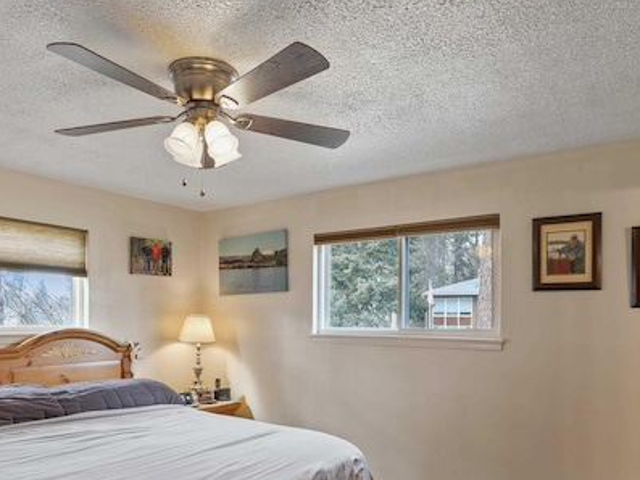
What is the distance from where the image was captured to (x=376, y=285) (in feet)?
12.4

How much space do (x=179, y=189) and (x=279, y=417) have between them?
1.98m

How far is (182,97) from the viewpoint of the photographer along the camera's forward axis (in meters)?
1.88

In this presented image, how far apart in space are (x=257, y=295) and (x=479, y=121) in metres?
2.43

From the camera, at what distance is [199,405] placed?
387 centimetres

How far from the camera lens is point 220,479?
196 centimetres

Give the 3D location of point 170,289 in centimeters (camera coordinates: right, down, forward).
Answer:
(-131, 43, 436)

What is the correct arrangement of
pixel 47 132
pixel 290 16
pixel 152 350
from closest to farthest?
pixel 290 16, pixel 47 132, pixel 152 350

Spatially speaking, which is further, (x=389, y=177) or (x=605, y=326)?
(x=389, y=177)

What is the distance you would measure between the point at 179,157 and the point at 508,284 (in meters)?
2.16

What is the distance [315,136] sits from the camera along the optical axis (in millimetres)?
1965

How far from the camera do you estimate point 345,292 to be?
393cm

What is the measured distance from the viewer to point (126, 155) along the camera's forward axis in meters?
3.06

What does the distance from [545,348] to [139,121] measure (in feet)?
8.19

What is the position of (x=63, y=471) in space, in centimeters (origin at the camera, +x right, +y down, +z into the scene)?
(-105, 95, 199)

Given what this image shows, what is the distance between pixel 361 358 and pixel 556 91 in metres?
2.18

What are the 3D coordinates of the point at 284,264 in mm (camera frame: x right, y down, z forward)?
(-294, 212, 4145)

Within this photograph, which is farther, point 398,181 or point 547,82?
point 398,181

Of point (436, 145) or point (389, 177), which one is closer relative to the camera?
point (436, 145)

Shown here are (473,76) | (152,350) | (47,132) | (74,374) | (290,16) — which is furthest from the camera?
(152,350)

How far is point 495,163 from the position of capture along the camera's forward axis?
3250mm

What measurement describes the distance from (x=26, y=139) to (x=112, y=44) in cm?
134

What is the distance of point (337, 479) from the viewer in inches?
88.1
